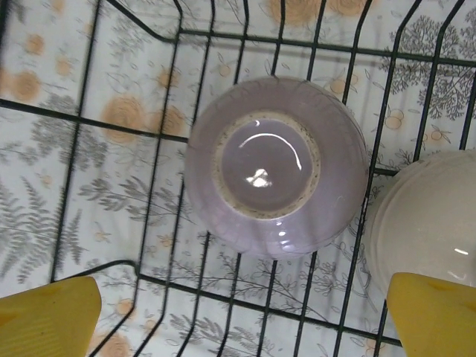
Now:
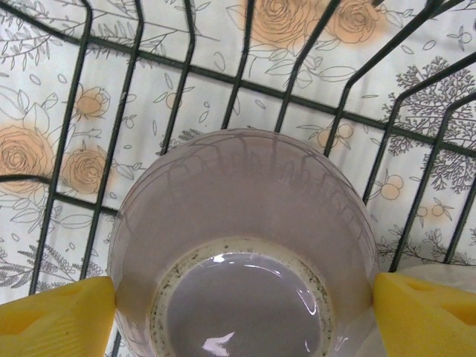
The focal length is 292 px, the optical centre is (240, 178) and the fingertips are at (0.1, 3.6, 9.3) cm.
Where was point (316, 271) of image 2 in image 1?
[304, 124]
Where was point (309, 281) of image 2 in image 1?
[301, 130]
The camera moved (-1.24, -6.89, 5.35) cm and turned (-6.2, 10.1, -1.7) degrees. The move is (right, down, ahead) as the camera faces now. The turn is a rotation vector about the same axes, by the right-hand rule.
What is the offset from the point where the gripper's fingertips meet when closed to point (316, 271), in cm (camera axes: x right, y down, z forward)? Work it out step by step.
Match in image 1: (304, 124)
Lens distortion: small
Without the rotation = (304, 124) rotated by (6.2, -10.1, 1.7) degrees = (254, 93)
Disparity in y = 93 − 271 = -178 px
Pixels from centre = 93 − 178 = -85 px
Depth = (focal length × move down − pixels from centre × move ahead) ÷ disparity = (292 × (-6.89) − (-85) × 5.35) ÷ (-178) = (-2011.88 − (-454.75)) ÷ (-178) = -1557.13 ÷ (-178) = 8.7 cm
Right of the camera = (x − centre x) × depth ÷ focal length = (316 − 240) × 8.7 ÷ 292 = 2.3 cm
Down from the camera = (y − centre y) × depth ÷ focal length = (271 − 178) × 8.7 ÷ 292 = 2.8 cm
Offset = (right, down, depth) − fingertips = (2.3, 2.8, 8.7) − (0.1, 3.6, 9.3) = (2.2, -0.8, -0.6) cm
Is that point where the fingertips would close? maybe
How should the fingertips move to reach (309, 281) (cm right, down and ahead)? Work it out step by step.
Match in image 1: (301, 130)
Lens distortion: small
Without the rotation = (301, 130) rotated by (6.2, -10.1, 1.7) degrees = (251, 99)
Disparity in y = 99 − 281 = -182 px
Pixels from centre = 99 − 178 = -79 px
Depth = (focal length × move down − pixels from centre × move ahead) ÷ disparity = (292 × (-6.89) − (-79) × 5.35) ÷ (-182) = (-2011.88 − (-422.65)) ÷ (-182) = -1589.23 ÷ (-182) = 8.7 cm
Right of the camera = (x − centre x) × depth ÷ focal length = (309 − 240) × 8.7 ÷ 292 = 2.1 cm
Down from the camera = (y − centre y) × depth ÷ focal length = (281 − 178) × 8.7 ÷ 292 = 3.1 cm
Offset = (right, down, depth) − fingertips = (2.1, 3.1, 8.7) − (0.1, 3.6, 9.3) = (2.0, -0.5, -0.6) cm
Is that point where the fingertips would close? yes
